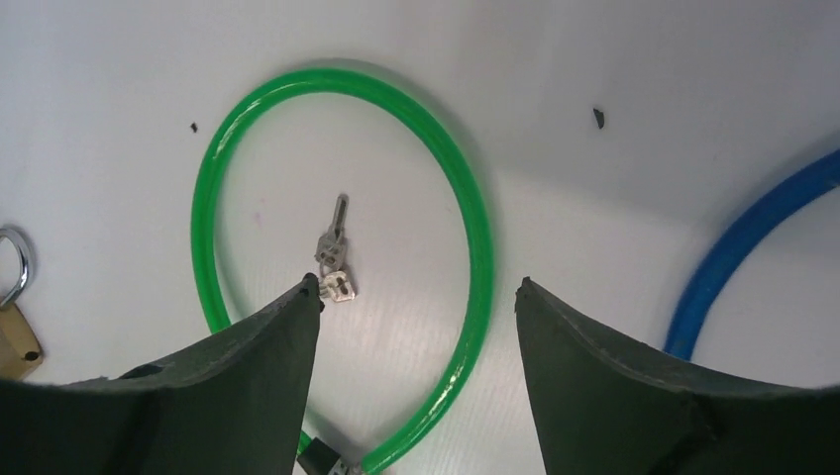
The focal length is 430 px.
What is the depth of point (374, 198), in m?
0.23
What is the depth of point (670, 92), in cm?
17.7
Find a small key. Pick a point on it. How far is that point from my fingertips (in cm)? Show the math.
Where the fingertips would meet: pixel (419, 286), depth ~ 14.9 cm
Small key: pixel (331, 252), depth ~ 24.1 cm
Ahead = object depth - fingertip depth = 24.1 - 14.9 = 9.2 cm
Right of the fingertips ~ -5.0 cm
Down from the fingertips ~ -0.8 cm
Distance = sqrt(ahead**2 + right**2 + down**2) = sqrt(9.2**2 + (-5.0)**2 + (-0.8)**2) = 10.5 cm
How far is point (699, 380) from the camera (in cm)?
6.5
